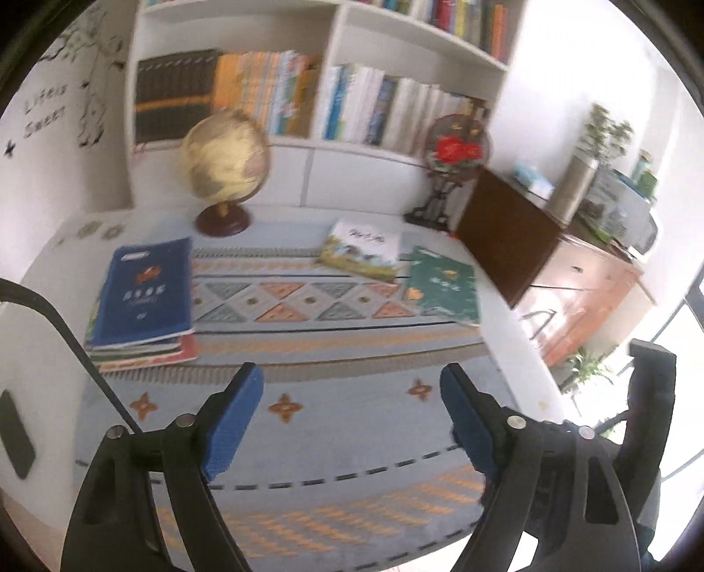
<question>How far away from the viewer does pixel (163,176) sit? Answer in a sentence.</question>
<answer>I'd say 0.530 m.</answer>
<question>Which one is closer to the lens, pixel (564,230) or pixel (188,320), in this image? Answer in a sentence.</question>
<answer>That would be pixel (188,320).</answer>
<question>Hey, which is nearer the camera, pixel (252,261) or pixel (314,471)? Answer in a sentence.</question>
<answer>Pixel (314,471) is in front.</answer>
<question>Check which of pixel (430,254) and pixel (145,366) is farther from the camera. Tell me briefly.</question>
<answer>Pixel (430,254).</answer>
